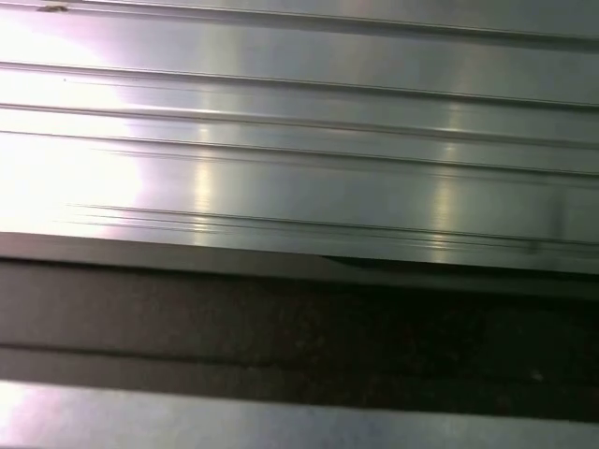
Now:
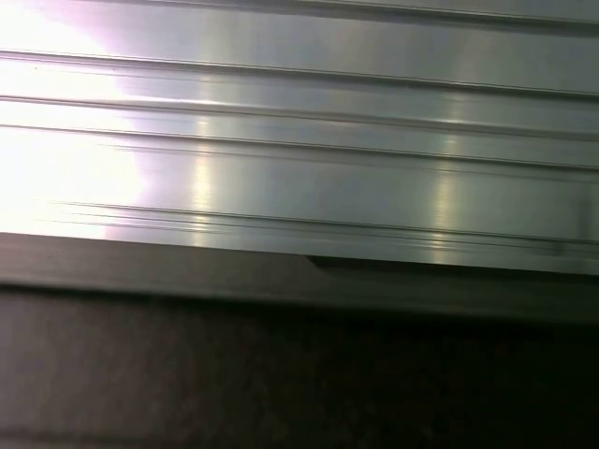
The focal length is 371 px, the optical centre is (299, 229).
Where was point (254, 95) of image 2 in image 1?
[255, 104]
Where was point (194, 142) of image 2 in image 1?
[194, 148]
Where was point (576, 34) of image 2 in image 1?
[566, 46]
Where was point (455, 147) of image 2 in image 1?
[452, 155]
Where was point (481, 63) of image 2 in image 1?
[477, 73]
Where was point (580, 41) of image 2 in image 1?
[571, 54]
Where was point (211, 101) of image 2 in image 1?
[213, 110]
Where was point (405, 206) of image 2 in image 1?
[404, 212]
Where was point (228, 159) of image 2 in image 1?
[229, 164]
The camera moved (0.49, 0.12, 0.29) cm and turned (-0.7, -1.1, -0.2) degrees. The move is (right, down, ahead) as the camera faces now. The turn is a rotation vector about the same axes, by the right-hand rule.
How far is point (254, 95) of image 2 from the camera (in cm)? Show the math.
Match in image 1: (255, 104)
Lens distortion: small
Corrected for the turn = (255, 104) rotated by (0.7, 1.1, 0.2) degrees = (262, 99)
Shift in x = 262 − 254 = 8 px, too small to triangulate
Depth by eye ≈ 20.1 cm
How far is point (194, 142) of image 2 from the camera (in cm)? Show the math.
Match in image 1: (194, 148)
Lens distortion: small
Corrected for the turn = (194, 148) rotated by (0.7, 1.1, 0.2) degrees = (202, 143)
Shift in x = 202 − 194 = 8 px, too small to triangulate
Depth by eye ≈ 21.1 cm
